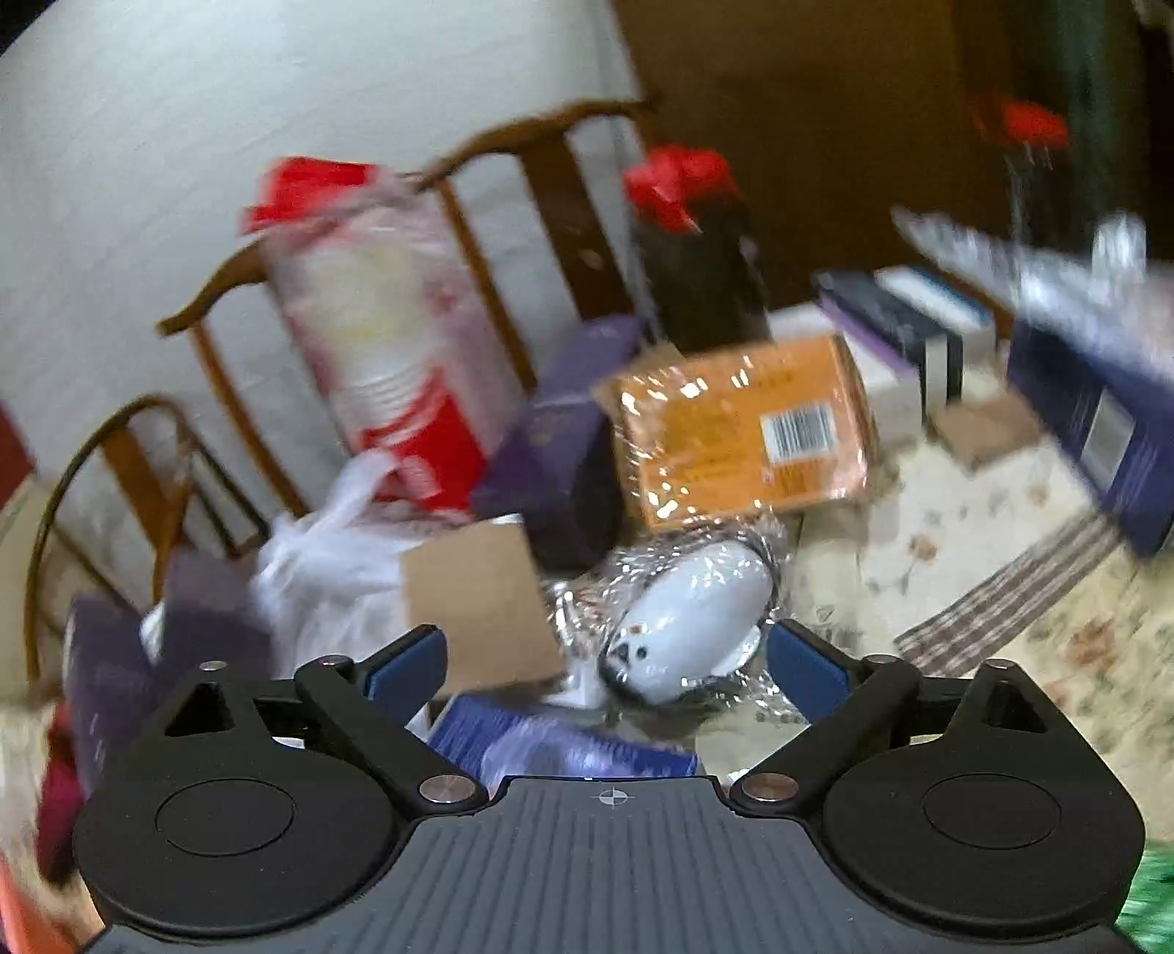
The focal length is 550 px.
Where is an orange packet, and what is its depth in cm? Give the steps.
Pixel: (731, 432)
Opposite edges: (627, 451), (867, 412)
Size in pixels = √((867 - 627)² + (451 - 412)²) = 243 px
Physical size ≈ 11.1 cm
Depth = focal length × physical size / size in pixels = 550 × 11.1 / 243 = 25.1 cm
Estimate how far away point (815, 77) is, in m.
0.59
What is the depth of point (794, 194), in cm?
82.3
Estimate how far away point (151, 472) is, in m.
0.91
